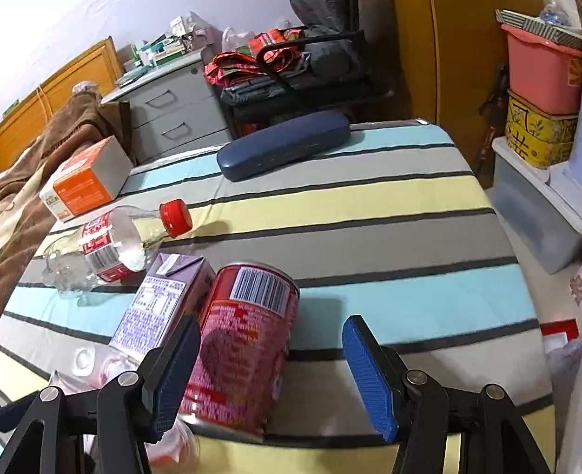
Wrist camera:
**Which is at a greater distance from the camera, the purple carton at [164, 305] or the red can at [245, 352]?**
The purple carton.

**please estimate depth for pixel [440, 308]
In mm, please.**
It's 156 millimetres away.

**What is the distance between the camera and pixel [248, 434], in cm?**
It's 10.0 centimetres away.

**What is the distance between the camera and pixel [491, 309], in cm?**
It's about 14.5 centimetres away.

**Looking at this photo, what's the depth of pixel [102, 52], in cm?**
It's about 90.5 centimetres away.

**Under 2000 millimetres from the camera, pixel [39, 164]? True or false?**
True.

